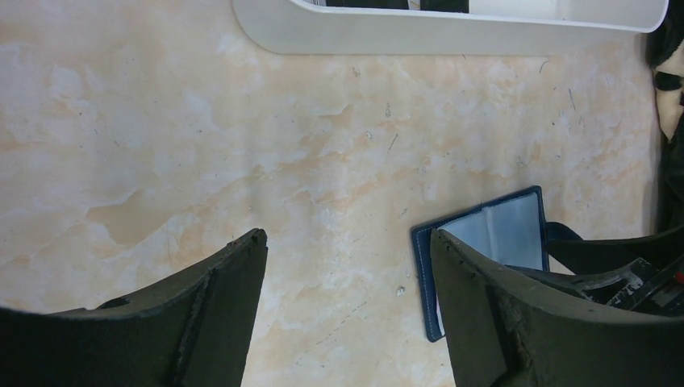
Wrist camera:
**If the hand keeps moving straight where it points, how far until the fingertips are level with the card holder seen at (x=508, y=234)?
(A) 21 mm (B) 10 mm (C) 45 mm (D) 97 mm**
(D)

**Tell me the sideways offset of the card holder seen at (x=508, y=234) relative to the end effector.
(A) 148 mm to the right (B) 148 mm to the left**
(A)

